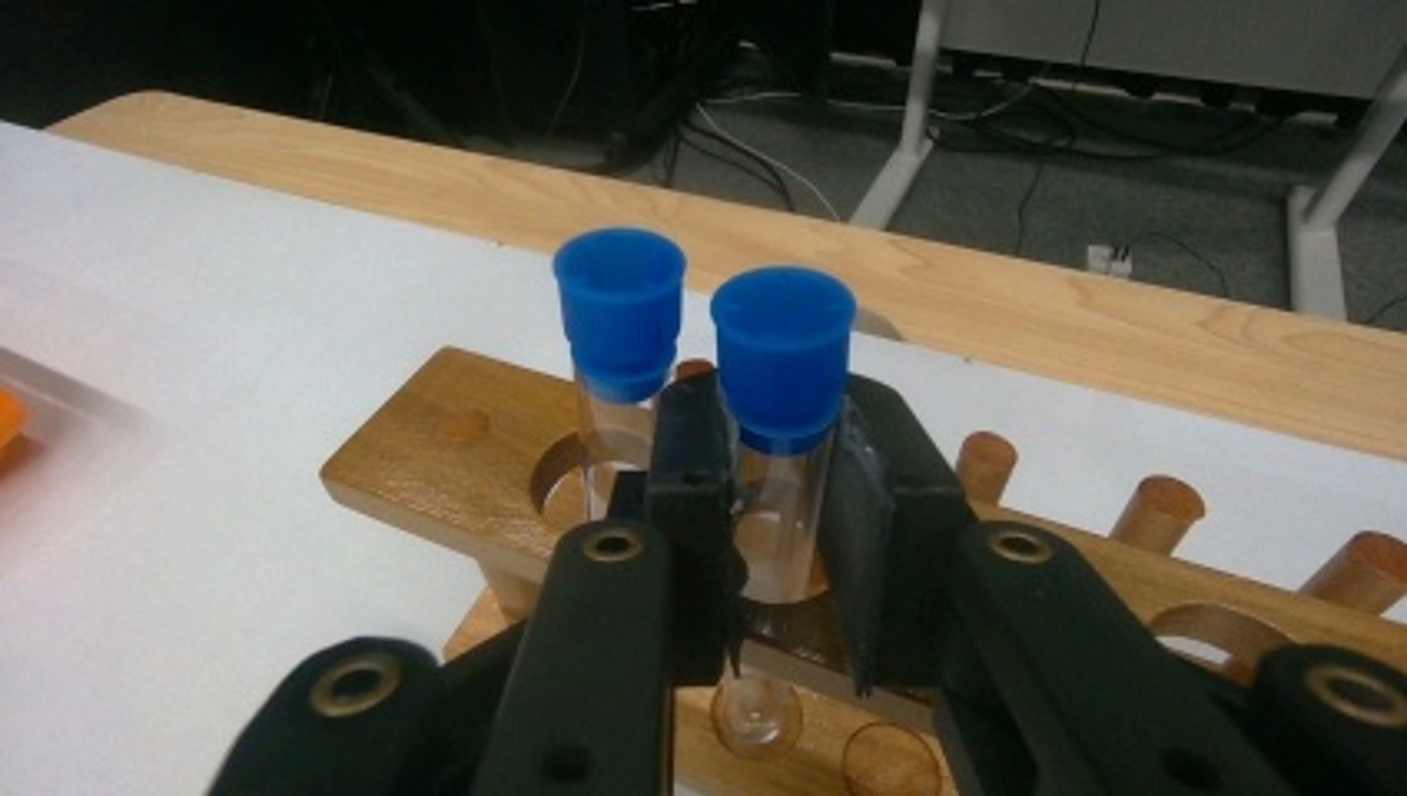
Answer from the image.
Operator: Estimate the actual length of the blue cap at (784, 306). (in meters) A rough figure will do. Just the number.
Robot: 0.02
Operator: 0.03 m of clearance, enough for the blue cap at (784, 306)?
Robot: Yes
